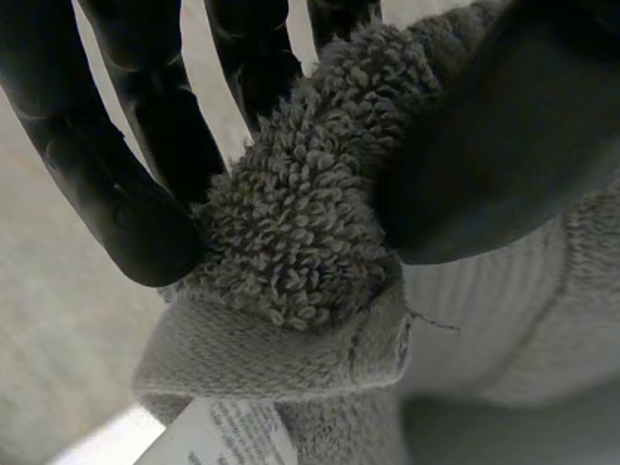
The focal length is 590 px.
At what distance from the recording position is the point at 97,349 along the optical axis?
0.628 m

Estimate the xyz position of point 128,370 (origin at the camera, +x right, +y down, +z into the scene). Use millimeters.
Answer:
(-202, 154, 640)

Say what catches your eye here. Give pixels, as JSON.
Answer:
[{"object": "towel", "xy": [305, 210]}]

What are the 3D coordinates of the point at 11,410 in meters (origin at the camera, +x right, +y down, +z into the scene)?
(-0.322, 0.192, 0.615)

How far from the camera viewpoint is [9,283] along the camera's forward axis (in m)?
0.596

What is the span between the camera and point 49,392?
62.2 centimetres

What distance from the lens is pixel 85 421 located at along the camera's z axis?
25.07 inches

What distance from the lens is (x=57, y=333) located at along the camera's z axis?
24.22 inches

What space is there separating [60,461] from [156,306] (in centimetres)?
20.0

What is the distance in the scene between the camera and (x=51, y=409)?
626 mm

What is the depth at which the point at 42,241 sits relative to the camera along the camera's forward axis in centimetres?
59.8

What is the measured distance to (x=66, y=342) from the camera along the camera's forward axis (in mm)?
619
